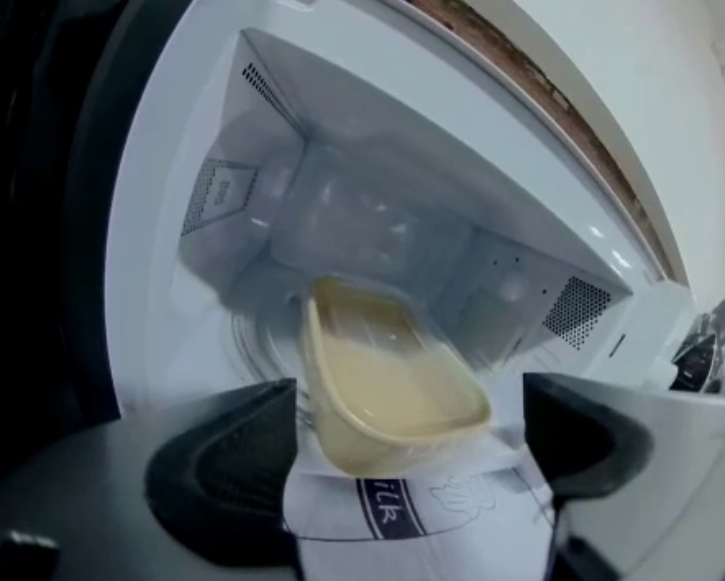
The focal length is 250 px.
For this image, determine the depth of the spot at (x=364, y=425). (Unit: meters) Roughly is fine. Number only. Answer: 0.11
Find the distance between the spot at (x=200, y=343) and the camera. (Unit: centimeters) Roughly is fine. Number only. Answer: 17
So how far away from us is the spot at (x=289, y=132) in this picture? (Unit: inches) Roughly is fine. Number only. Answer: 8
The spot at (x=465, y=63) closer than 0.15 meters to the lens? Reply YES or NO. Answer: YES
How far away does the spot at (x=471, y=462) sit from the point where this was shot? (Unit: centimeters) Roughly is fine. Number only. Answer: 18
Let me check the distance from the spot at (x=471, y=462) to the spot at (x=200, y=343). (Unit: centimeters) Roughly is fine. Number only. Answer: 23
